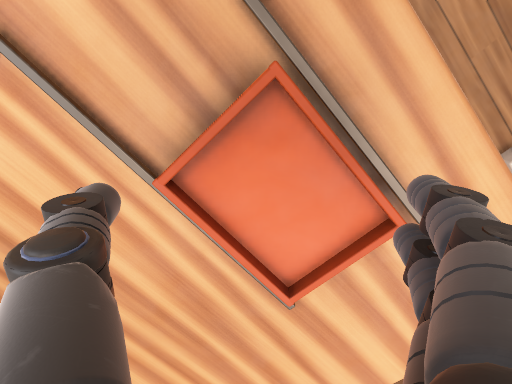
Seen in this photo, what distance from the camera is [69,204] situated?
118 millimetres

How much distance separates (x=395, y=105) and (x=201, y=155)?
0.178 m

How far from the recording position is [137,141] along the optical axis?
25.2cm

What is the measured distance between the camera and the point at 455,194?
11.5 cm

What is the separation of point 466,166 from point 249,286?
10.15 inches

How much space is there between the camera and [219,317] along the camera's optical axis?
13.08 inches

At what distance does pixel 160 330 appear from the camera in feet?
1.122

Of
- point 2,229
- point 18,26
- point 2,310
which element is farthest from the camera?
point 2,229

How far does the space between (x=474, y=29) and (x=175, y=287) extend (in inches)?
50.29

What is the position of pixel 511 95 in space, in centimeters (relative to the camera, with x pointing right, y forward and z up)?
(98.4, 102.1, 37.1)

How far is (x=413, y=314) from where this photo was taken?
12.83 inches

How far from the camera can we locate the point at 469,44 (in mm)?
960

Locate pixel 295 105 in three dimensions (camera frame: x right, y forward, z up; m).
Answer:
(0.031, 0.211, 0.069)

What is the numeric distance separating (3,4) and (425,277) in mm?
347

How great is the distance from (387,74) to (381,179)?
0.096 metres

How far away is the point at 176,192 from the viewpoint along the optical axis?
228 millimetres

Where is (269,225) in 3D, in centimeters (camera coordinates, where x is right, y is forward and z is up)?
(1.3, 25.2, -3.2)

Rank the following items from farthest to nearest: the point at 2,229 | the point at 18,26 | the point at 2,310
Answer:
1. the point at 2,229
2. the point at 18,26
3. the point at 2,310

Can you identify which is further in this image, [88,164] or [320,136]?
[88,164]

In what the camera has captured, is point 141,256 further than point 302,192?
Yes

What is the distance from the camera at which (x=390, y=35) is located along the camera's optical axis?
0.217m

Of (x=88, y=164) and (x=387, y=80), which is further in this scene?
(x=88, y=164)

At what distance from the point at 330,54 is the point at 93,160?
24.0 centimetres
